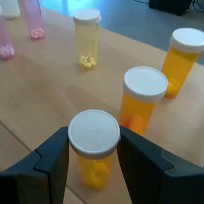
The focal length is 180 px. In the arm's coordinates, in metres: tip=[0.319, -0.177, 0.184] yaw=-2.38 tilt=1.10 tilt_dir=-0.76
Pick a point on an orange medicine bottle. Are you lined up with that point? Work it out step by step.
Orange medicine bottle: at (93, 144)
Where the gripper would land if lowered vertically: (95, 133)
Offset right in the image ~ -0.002 m
Offset up in the image ~ -0.017 m
Image right, in the arm's axes = (cos(yaw), sin(yaw)) = (cos(-2.38), sin(-2.38)) = (-0.724, -0.690)
Image up, in the arm's axes = (-sin(yaw), cos(yaw)) = (0.690, -0.724)
Move = offset right * image right + offset up * image up = -0.002 * (-0.724, -0.690) + (-0.017) * (0.690, -0.724) = (-0.010, 0.014) m
Goal = tip + move = (0.319, -0.177) + (-0.010, 0.014) = (0.309, -0.163) m
Distance to move = sqrt((-0.010)**2 + 0.014**2) = 0.017 m
Lined up (within 0.02 m)? 0.017 < 0.02, so yes
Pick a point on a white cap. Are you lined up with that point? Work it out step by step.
White cap: at (75, 139)
Where the gripper would land if lowered vertically: (95, 133)
Offset right in the image ~ -0.010 m
Offset up in the image ~ -0.014 m
Image right, in the arm's axes = (cos(yaw), sin(yaw)) = (cos(-2.38), sin(-2.38)) = (-0.724, -0.690)
Image up, in the arm's axes = (-sin(yaw), cos(yaw)) = (0.690, -0.724)
Move = offset right * image right + offset up * image up = -0.010 * (-0.724, -0.690) + (-0.014) * (0.690, -0.724) = (-0.002, 0.017) m
Goal = tip + move = (0.319, -0.177) + (-0.002, 0.017) = (0.317, -0.160) m
Distance to move = sqrt((-0.002)**2 + 0.017**2) = 0.017 m
Lined up (within 0.02 m)? 0.017 < 0.02, so yes
